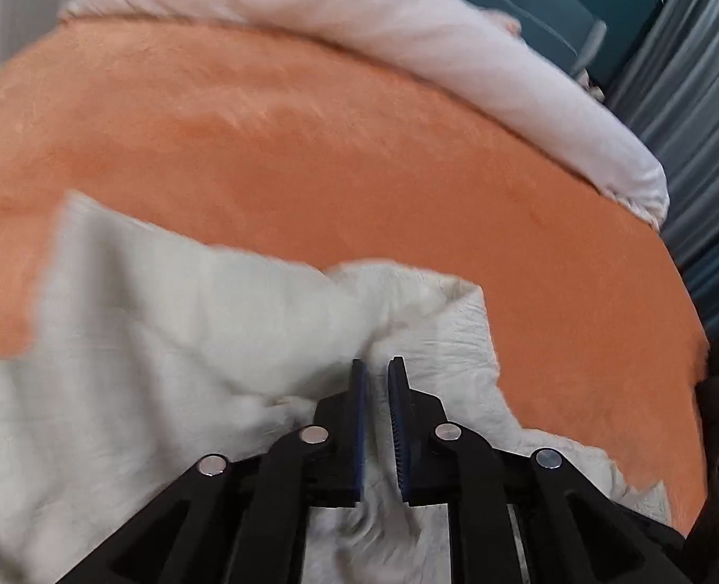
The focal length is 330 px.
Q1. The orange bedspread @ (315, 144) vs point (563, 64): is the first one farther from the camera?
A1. No

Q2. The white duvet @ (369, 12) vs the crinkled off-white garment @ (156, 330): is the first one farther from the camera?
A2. Yes

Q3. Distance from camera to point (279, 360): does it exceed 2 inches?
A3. Yes

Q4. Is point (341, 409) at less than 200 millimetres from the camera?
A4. Yes

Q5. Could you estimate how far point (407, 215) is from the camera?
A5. It's about 23.4 centimetres away.

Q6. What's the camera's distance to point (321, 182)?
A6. Somewhere near 22.4 centimetres.

